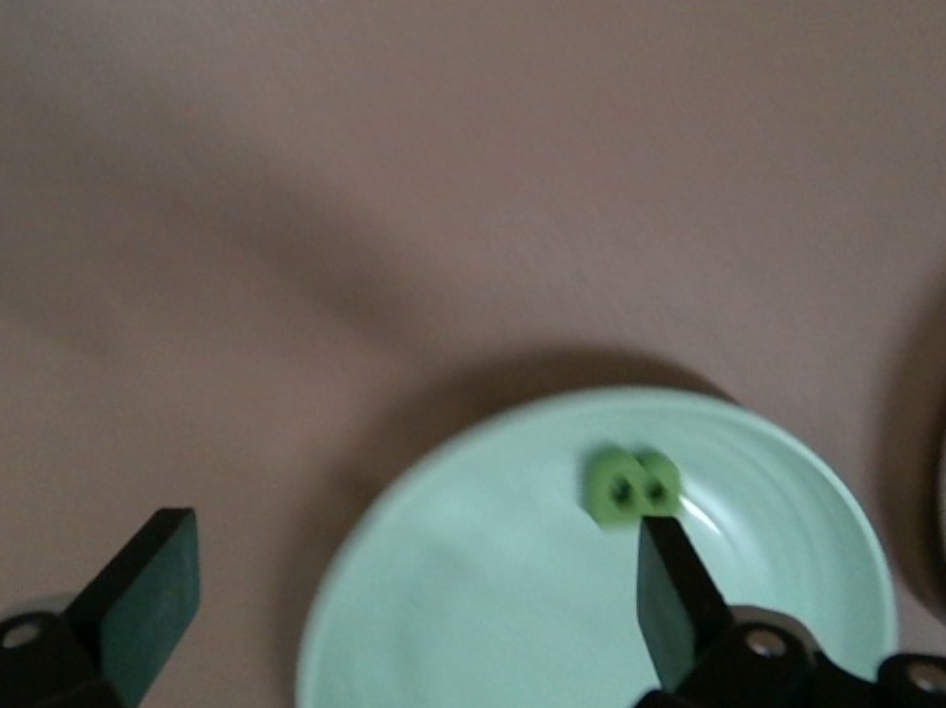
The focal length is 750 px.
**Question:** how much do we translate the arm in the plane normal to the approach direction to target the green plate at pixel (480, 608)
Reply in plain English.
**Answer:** Roughly 15 mm right and 63 mm down.

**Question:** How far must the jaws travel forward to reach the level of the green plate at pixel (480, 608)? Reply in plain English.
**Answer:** Approx. 87 mm.

